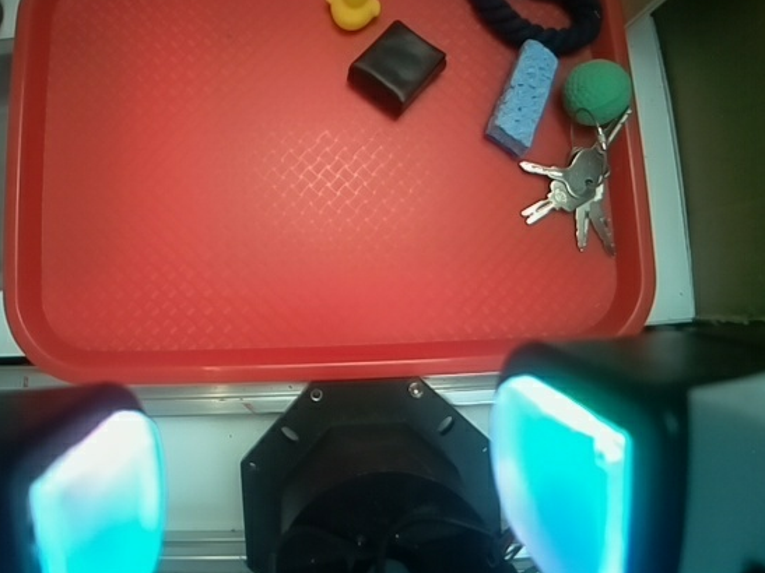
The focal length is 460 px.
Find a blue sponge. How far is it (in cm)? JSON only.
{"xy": [513, 123], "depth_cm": 28.4}
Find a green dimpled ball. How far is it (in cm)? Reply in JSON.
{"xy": [597, 91], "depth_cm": 27.1}
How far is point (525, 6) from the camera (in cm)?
31.3
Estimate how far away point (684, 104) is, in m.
0.30
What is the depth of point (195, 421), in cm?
28.7
